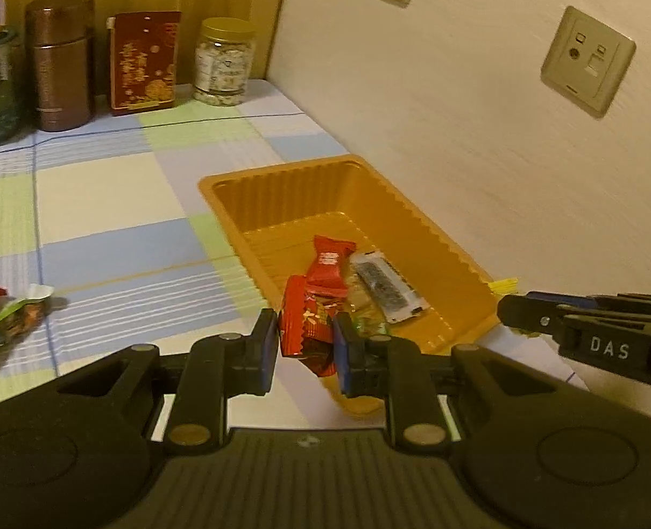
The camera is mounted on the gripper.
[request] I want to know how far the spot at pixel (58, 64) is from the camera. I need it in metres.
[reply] 0.414 metres
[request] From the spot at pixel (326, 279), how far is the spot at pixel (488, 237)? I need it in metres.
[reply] 0.219 metres
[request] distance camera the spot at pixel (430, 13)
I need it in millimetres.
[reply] 427 millimetres
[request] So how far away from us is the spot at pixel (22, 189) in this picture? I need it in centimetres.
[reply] 38.7 centimetres
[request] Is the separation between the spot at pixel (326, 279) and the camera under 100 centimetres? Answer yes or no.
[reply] Yes
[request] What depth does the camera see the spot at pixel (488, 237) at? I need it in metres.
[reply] 0.467 metres
